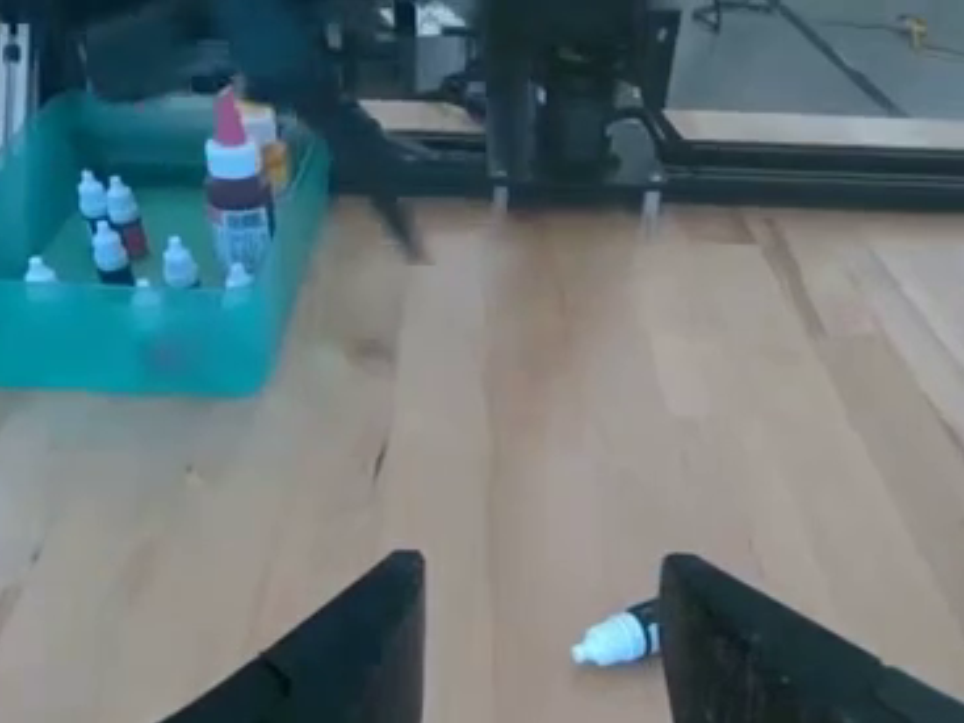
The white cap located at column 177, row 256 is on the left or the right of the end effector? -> left
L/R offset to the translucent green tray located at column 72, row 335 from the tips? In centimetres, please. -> left: 19.8 centimetres
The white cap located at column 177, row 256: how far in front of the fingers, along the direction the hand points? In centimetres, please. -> approximately 37.0 centimetres
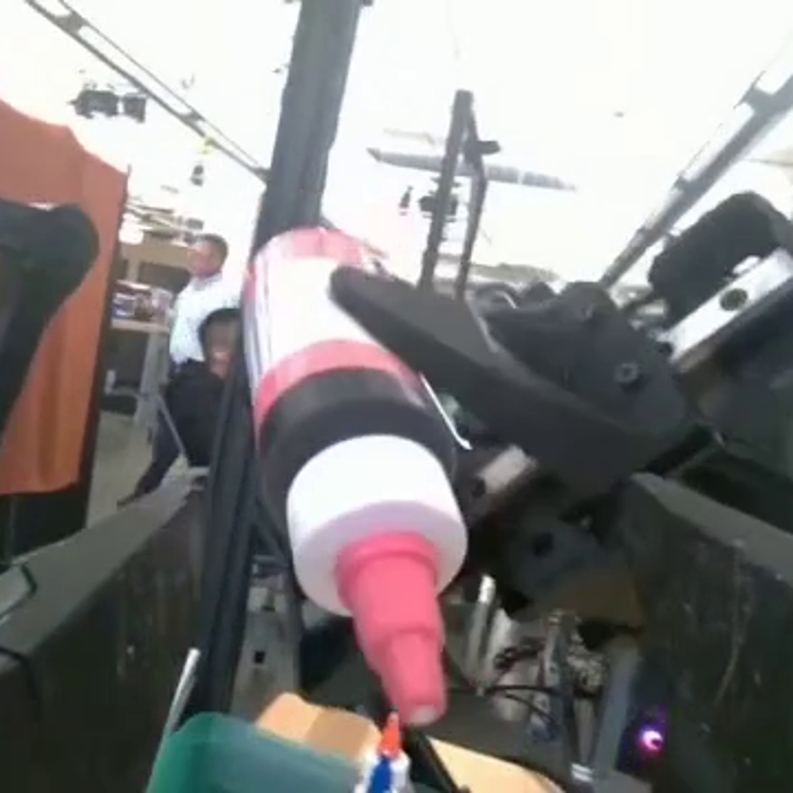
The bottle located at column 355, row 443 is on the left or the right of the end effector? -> left
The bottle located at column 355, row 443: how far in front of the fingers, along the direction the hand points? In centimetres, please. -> approximately 0.7 centimetres
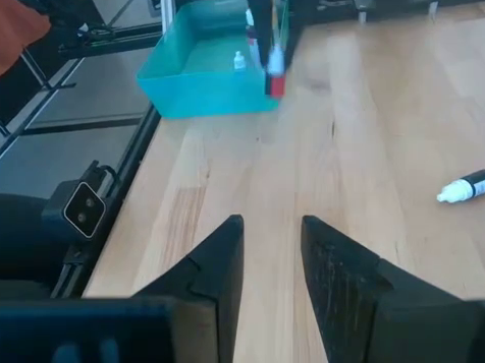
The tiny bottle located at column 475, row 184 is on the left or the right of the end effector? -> right
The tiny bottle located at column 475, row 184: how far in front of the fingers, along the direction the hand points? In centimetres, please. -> approximately 16.0 centimetres
